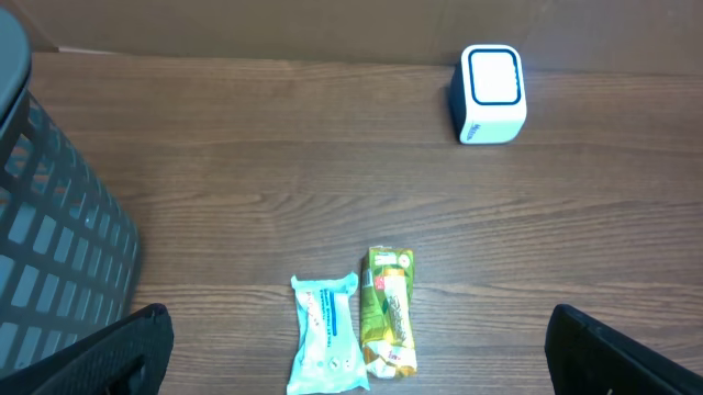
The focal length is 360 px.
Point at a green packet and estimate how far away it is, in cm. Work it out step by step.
Pixel: (389, 263)
Opposite edges: (361, 313), (407, 312)
Apparent size = √((407 − 361)² + (313 − 312)²) = 46 px
True size ≈ 5.1 cm
Depth = focal length × true size ÷ apparent size = 360 × 5.1 ÷ 46 = 39.9 cm
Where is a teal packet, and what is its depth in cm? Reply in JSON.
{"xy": [327, 372], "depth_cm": 36.6}
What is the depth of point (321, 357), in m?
0.370
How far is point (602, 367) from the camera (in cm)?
6.9
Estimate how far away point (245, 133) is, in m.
0.518
